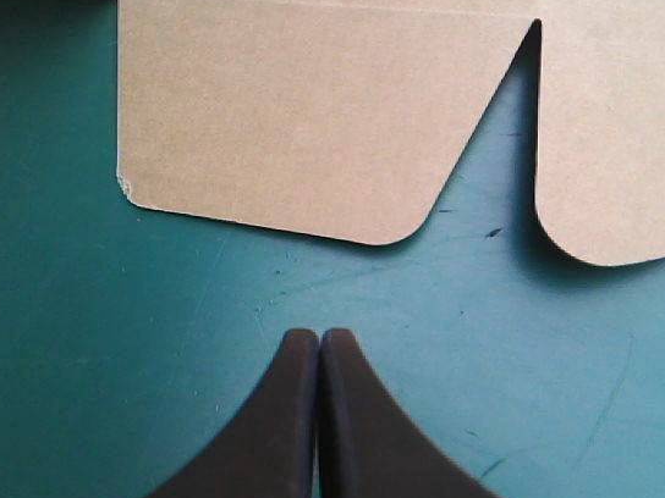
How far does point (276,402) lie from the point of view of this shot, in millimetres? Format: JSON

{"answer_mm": 90}

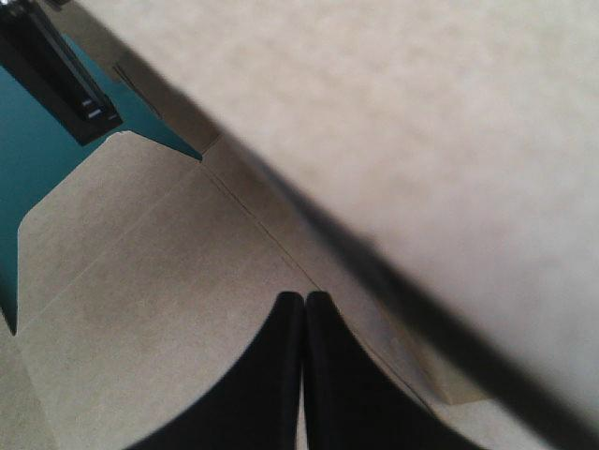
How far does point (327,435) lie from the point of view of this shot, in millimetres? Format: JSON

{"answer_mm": 63}

